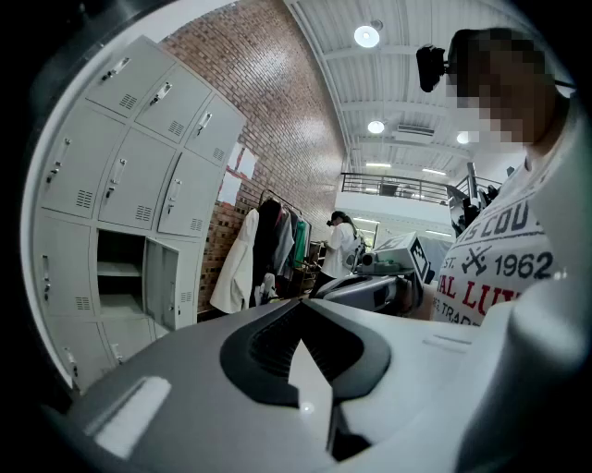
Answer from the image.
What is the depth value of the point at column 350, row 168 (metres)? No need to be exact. 5.4
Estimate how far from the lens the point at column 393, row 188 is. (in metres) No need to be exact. 4.4
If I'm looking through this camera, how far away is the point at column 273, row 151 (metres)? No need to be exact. 1.7
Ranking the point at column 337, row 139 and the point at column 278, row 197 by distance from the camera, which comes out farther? point at column 337, row 139
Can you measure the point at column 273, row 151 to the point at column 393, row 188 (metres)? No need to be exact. 4.8
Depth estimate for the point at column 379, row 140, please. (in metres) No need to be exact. 4.4
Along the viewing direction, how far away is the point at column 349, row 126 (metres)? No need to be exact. 4.4
